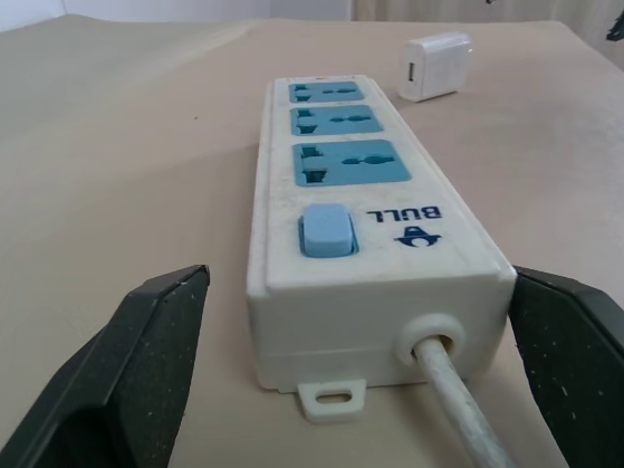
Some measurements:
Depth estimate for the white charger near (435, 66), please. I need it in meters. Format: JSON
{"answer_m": 0.276}

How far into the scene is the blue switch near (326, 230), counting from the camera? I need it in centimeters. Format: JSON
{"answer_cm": 9.5}

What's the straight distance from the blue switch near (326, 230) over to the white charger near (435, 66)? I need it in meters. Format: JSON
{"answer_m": 0.221}

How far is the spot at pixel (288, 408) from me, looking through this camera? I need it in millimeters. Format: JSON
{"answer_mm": 101}

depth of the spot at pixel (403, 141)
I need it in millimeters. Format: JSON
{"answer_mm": 150}

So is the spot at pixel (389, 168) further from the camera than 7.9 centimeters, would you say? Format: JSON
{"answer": true}

